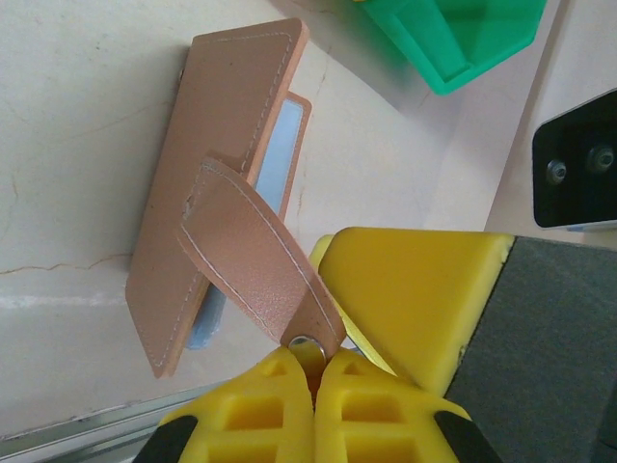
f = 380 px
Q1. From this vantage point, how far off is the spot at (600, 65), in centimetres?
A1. approximately 56.7 cm

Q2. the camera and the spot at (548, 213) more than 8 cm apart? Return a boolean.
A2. true

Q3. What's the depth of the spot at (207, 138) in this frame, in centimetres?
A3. approximately 12.8 cm

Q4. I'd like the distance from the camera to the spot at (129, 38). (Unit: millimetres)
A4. approximately 140 mm

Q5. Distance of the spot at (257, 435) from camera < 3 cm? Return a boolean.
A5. false

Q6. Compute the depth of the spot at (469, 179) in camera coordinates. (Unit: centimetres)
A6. approximately 46.2 cm

